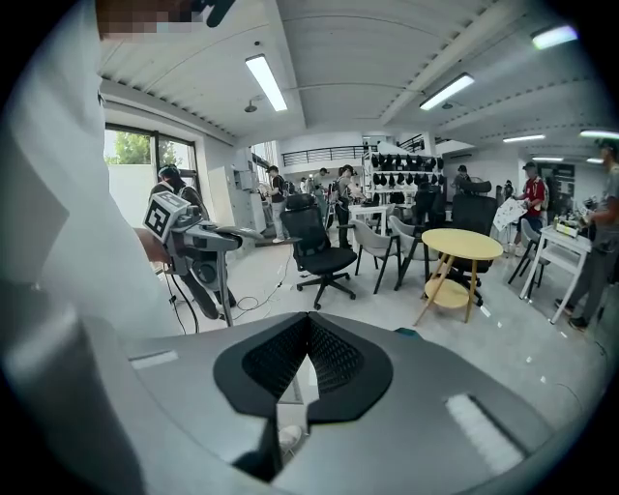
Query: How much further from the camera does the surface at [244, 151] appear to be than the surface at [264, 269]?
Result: around 5.0 feet
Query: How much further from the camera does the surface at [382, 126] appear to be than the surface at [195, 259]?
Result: around 8.4 feet
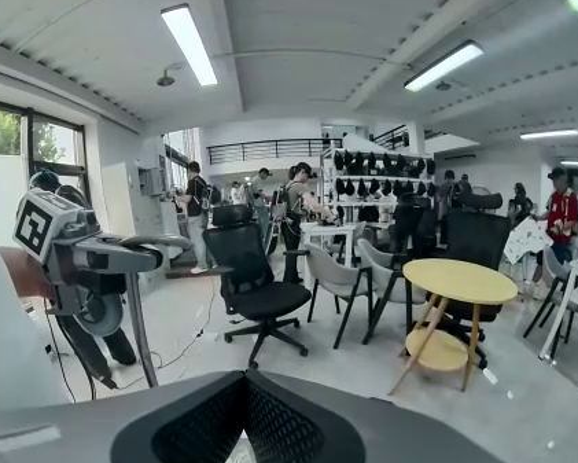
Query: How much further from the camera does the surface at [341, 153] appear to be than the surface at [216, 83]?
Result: around 3.6 feet
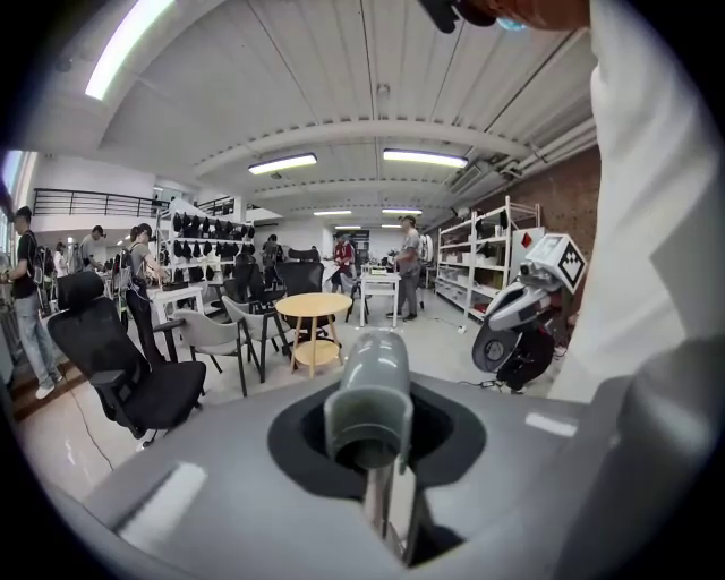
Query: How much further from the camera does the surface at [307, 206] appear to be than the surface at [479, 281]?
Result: around 6.7 feet
